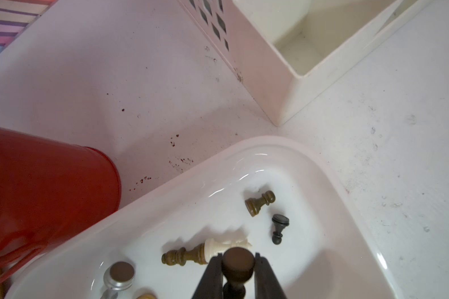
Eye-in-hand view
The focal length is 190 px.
### Distance of the white storage box at (289, 41) from the gripper fingertips? Report lengths in mm.
200

### In the hand cam, gripper up or down to aim squarely at the red bucket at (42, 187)?
up

### Please report the left/right offset of the red bucket from the gripper. Report lengths in mm. Count right as positive.
-119

### How far past the fingertips, in the pointing direction, is the red bucket? Report lengths in mm.
34

